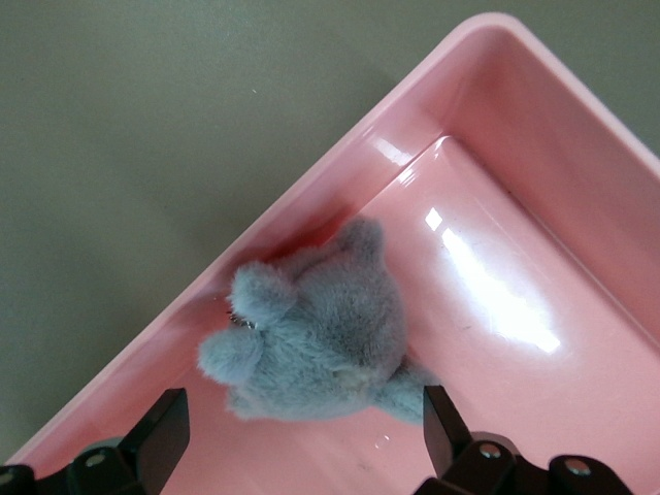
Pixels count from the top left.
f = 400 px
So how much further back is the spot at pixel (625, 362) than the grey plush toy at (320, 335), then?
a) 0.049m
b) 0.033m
a)
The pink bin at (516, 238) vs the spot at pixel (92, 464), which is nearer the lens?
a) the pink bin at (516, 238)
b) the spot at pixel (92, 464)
b)
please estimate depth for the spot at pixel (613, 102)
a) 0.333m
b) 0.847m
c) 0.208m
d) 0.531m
c)
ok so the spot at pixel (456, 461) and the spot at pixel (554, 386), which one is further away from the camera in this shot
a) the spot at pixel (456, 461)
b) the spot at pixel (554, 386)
b)
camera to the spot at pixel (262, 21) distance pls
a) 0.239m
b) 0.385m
a)
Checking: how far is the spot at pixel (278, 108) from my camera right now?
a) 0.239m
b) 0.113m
a)
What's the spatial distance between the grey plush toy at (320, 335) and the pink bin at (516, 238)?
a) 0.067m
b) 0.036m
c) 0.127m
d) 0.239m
c)
